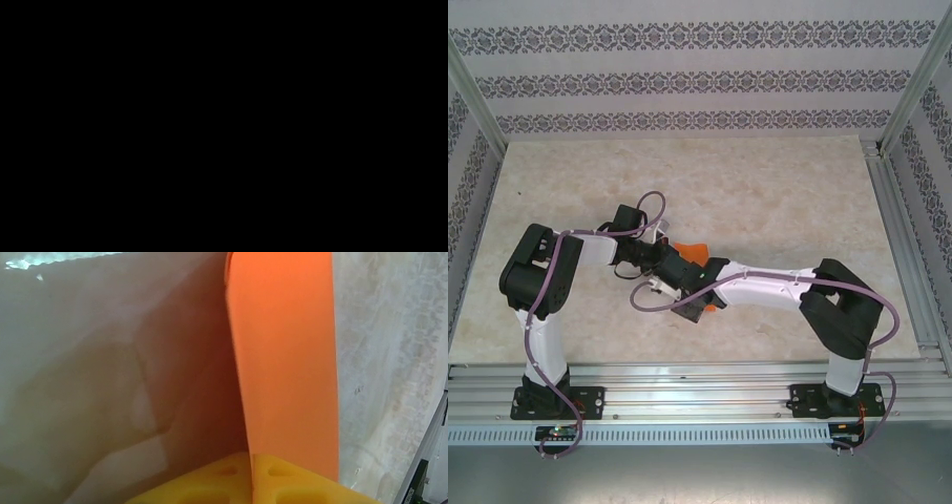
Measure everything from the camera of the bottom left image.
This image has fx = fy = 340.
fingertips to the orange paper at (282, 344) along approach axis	31 millimeters
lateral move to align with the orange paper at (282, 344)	Right by 9 millimeters
